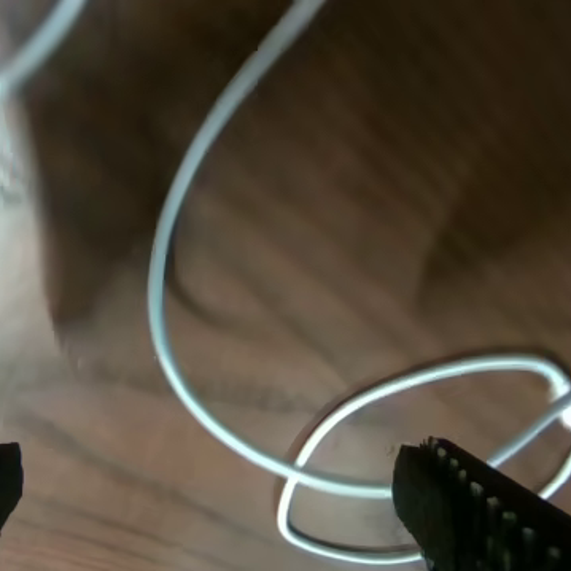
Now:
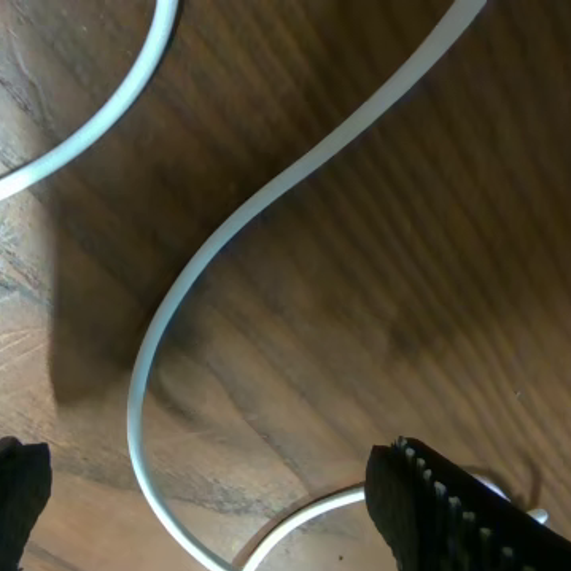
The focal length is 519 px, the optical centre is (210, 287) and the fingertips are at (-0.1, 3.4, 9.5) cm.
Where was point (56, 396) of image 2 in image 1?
[78, 306]
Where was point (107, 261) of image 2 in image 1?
[101, 158]
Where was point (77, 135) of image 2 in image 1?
[39, 34]
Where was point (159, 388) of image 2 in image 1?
[180, 290]
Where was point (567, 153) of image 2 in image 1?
out of view
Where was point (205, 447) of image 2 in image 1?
[236, 348]
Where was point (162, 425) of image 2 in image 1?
[189, 329]
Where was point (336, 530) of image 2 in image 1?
[381, 421]
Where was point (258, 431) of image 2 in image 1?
[288, 327]
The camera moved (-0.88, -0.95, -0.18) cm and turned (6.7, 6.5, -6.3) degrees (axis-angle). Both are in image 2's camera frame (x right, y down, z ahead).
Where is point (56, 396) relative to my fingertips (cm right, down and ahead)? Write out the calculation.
Same point in image 1: (78, 306)
Lens distortion: small
Corrected for the turn = (78, 306) rotated by (-6.7, -6.5, 6.3) degrees = (7, 350)
Disparity in x = 7 − 56 = -49 px
Pixels from centre = 7 − 210 = -203 px
Depth = (focal length × move right − pixels from centre × move ahead) / disparity = (519 × (-0.88) − (-203) × (-0.18)) / (-49) = (-456.72 − 36.54) / (-49) = -493.26 / (-49) = 10.1 cm
Right of the camera = (x − centre x) × depth / focal length = (56 − 210) × 10.1 / 519 = -3.0 cm
Down from the camera = (y − centre y) × depth / focal length = (396 − 287) × 10.1 / 519 = 2.1 cm
Offset = (right, down, depth) − fingertips = (-3.0, 2.1, 10.1) − (-0.1, 3.4, 9.5) = (-2.9, -1.3, 0.6) cm
Between the fingers? maybe
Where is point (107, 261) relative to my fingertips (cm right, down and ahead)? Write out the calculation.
Same point in image 1: (101, 158)
Lens distortion: small
Corrected for the turn = (101, 158) rotated by (-6.7, -6.5, 6.3) degrees = (53, 204)
Disparity in y = 204 − 261 = -57 px
Pixels from centre = 204 − 287 = -83 px
Depth = (focal length × move down − pixels from centre × move ahead) / disparity = (519 × (-0.95) − (-83) × (-0.18)) / (-57) = (-493.05 − 14.94) / (-57) = -507.99 / (-57) = 8.9 cm
Right of the camera = (x − centre x) × depth / focal length = (107 − 210) × 8.9 / 519 = -1.8 cm
Down from the camera = (y − centre y) × depth / focal length = (261 − 287) × 8.9 / 519 = -0.4 cm
Offset = (right, down, depth) − fingertips = (-1.8, -0.4, 8.9) − (-0.1, 3.4, 9.5) = (-1.7, -3.8, -0.6) cm
Between the fingers? no
